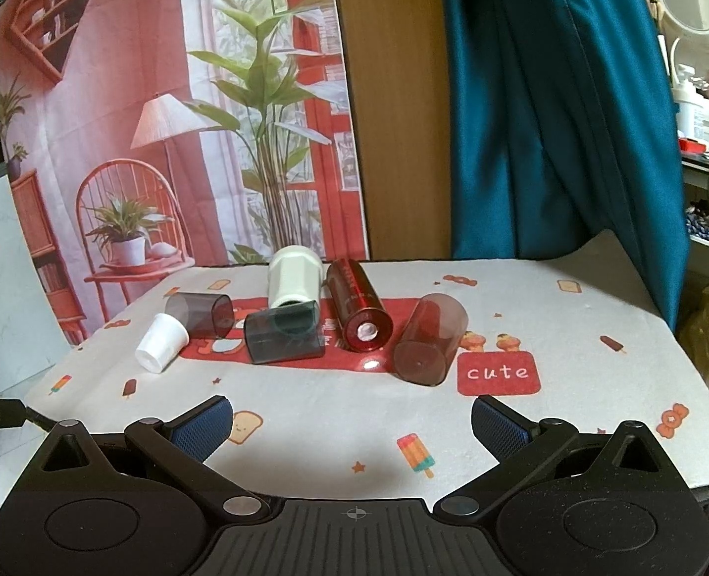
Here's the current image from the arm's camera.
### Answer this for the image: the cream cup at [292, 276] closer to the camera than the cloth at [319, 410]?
no

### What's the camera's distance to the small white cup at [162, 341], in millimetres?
455 millimetres

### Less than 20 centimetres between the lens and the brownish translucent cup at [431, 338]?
no

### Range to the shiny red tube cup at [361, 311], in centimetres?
43.9 centimetres

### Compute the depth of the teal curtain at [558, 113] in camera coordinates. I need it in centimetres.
43.6 centimetres

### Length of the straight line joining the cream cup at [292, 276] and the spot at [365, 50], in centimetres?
54.3 centimetres

